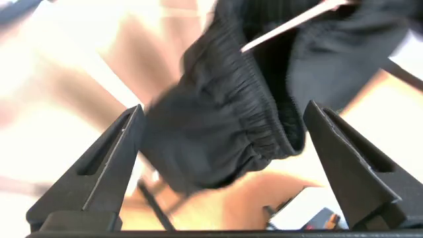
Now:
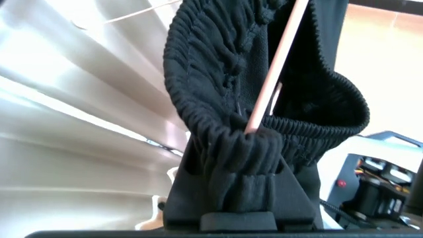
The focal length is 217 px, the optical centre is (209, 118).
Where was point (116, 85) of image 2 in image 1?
[143, 64]
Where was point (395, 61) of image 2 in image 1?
[401, 142]
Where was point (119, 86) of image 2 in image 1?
[145, 66]
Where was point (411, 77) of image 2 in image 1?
[410, 161]
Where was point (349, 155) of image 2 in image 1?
[323, 207]
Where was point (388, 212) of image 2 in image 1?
out of view
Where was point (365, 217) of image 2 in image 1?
out of view
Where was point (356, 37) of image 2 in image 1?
[374, 106]
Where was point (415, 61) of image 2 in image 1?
[419, 149]
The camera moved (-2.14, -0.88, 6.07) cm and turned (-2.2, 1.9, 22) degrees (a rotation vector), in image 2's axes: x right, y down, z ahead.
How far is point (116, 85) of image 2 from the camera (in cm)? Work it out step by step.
Match in image 1: (143, 64)
Lens distortion: small
Without the rotation = (143, 64) rotated by (2.2, -1.9, -22) degrees = (117, 85)
Disparity in x = 117 - 116 = 1 px, too small to triangulate
Estimated depth ≈ 73.5 cm
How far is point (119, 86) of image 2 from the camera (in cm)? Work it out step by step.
Match in image 1: (145, 66)
Lens distortion: small
Without the rotation = (145, 66) rotated by (2.2, -1.9, -22) degrees = (120, 86)
Disparity in x = 120 - 119 = 1 px, too small to triangulate
Estimated depth ≈ 74.4 cm
